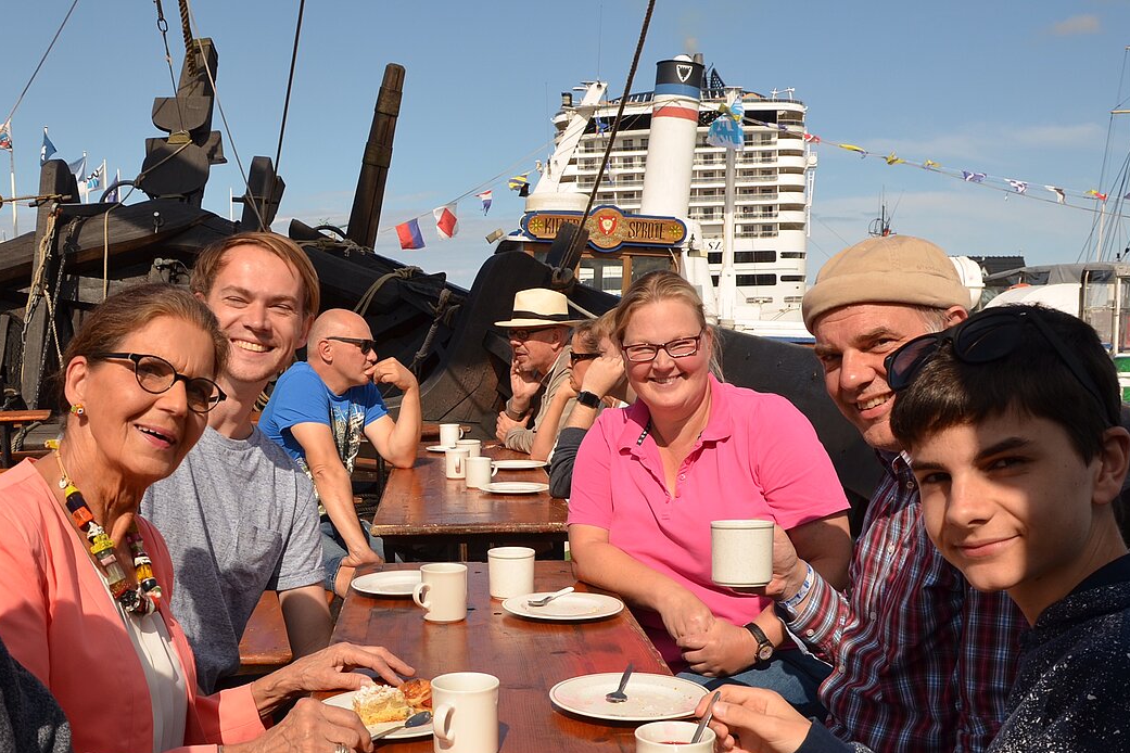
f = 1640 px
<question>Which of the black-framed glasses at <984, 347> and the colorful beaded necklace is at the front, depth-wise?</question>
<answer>The black-framed glasses is in front.</answer>
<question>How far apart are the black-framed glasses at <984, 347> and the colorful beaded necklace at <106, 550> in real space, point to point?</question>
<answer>It's about 0.9 metres.</answer>
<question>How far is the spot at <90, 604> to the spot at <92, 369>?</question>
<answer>I get 0.3 metres.</answer>
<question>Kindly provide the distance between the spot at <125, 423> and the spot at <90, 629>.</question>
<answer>0.2 metres</answer>
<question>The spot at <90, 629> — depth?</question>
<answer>About 1.7 metres.</answer>
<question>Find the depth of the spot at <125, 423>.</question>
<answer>Depth: 1.7 metres.</answer>
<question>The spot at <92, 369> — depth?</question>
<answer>The spot at <92, 369> sits about 1.8 metres away.</answer>
